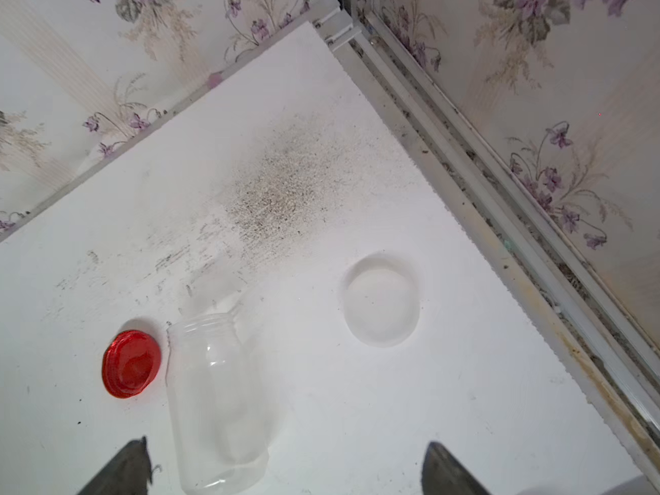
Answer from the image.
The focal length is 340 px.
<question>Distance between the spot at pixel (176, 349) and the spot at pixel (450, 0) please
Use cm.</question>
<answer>Straight-line distance, the spot at pixel (176, 349) to the spot at pixel (450, 0): 41.8 centimetres.</answer>
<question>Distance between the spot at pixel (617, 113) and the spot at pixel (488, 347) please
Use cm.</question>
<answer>Straight-line distance, the spot at pixel (617, 113) to the spot at pixel (488, 347): 18.3 centimetres.</answer>
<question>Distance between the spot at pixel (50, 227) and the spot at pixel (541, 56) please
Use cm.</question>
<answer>Straight-line distance, the spot at pixel (50, 227) to the spot at pixel (541, 56): 53.8 centimetres.</answer>
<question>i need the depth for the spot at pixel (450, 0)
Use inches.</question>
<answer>The spot at pixel (450, 0) appears at a camera distance of 14.0 inches.</answer>
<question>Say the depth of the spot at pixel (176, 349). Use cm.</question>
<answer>In this image, the depth of the spot at pixel (176, 349) is roughly 33.2 centimetres.</answer>
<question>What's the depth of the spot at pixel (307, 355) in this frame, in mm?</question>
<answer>The camera sees the spot at pixel (307, 355) at a depth of 320 millimetres.</answer>
